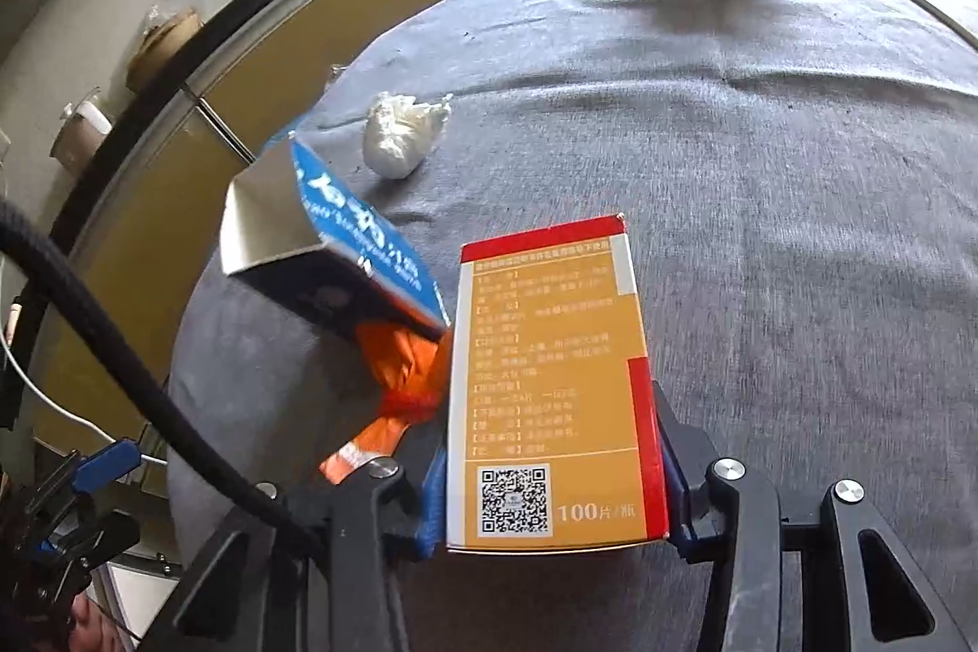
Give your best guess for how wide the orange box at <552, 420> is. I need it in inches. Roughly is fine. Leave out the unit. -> 2
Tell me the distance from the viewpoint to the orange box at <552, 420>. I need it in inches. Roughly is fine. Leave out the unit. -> 3
